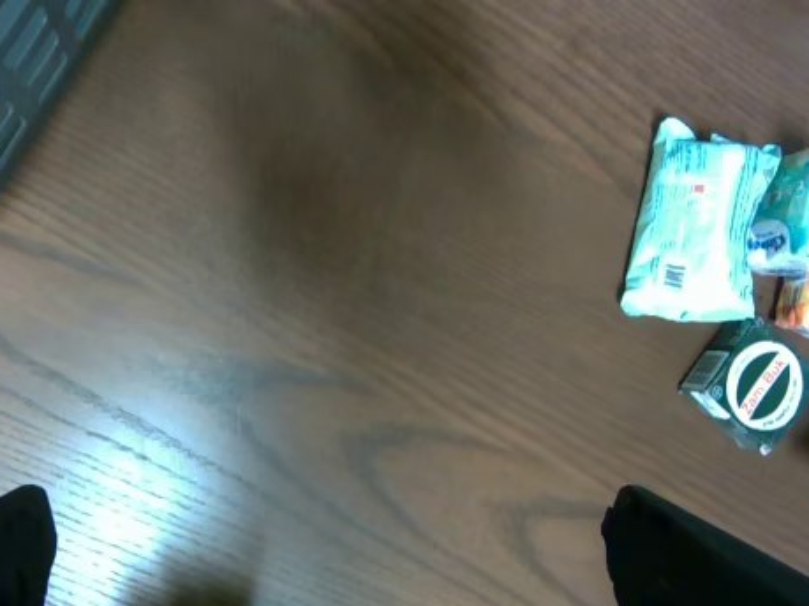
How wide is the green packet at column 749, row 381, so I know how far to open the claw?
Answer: Approximately 6.8 centimeters.
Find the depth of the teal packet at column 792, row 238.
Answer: Its depth is about 33.4 centimeters.
